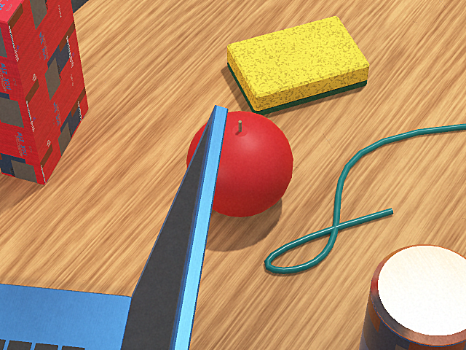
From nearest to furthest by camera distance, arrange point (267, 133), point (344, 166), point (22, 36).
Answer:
point (22, 36) < point (267, 133) < point (344, 166)

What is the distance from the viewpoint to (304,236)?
781 millimetres

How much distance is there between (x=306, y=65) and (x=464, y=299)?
311 millimetres

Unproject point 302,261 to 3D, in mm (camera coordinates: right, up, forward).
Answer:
(53, -66, 773)

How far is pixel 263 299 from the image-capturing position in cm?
75.1

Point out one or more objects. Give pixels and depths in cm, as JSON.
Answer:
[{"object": "sponge", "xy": [297, 65], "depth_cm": 87.0}]

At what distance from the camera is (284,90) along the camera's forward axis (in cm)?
85.5

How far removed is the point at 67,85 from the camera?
32.07 inches

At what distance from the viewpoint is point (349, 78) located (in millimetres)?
874

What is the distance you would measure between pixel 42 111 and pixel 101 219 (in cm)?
9.6

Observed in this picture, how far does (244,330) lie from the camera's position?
2.409ft

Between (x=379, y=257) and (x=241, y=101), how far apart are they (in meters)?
0.195

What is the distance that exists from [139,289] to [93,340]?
0.186ft

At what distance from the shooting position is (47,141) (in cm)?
80.3

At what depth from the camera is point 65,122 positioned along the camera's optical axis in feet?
2.725

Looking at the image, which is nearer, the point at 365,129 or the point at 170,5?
the point at 365,129

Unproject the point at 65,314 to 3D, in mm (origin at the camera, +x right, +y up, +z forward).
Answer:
(-121, -100, 729)

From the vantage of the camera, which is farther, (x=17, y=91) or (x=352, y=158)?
(x=352, y=158)
